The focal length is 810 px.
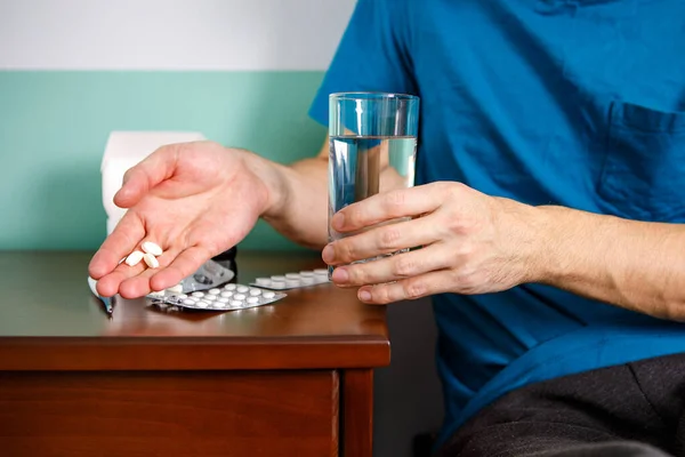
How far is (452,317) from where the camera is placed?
1120 mm

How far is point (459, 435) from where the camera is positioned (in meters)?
0.93

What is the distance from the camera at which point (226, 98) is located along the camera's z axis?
1.36 metres

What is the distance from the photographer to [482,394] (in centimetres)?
97

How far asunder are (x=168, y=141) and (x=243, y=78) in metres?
0.25

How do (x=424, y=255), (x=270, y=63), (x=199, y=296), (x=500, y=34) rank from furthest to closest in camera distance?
1. (x=270, y=63)
2. (x=500, y=34)
3. (x=199, y=296)
4. (x=424, y=255)

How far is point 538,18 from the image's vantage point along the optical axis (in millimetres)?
1032

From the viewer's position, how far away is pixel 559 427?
829mm

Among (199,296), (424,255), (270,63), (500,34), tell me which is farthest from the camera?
(270,63)

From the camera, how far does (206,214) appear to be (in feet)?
3.00

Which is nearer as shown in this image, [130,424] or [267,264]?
[130,424]

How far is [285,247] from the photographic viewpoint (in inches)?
54.8

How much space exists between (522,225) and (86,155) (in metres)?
0.82

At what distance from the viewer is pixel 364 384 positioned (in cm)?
77

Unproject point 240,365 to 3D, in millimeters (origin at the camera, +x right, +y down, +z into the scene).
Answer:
(-95, 126, 746)

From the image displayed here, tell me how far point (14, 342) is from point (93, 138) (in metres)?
0.68

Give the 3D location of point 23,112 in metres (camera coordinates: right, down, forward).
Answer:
(-0.53, -0.19, 1.34)

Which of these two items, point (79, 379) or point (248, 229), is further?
point (248, 229)

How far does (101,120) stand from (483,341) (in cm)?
74

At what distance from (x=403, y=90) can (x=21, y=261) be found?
0.62m

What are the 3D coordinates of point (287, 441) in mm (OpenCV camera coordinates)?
(-53, 204, 771)

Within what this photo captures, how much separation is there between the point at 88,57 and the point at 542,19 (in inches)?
29.3
